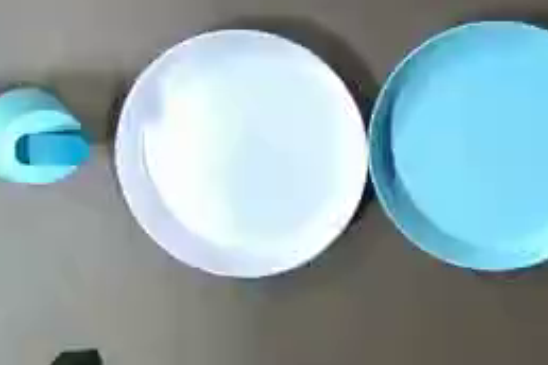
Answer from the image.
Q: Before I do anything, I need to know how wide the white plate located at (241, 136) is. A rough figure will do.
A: 184 mm
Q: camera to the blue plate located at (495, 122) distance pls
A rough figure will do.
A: 600 mm
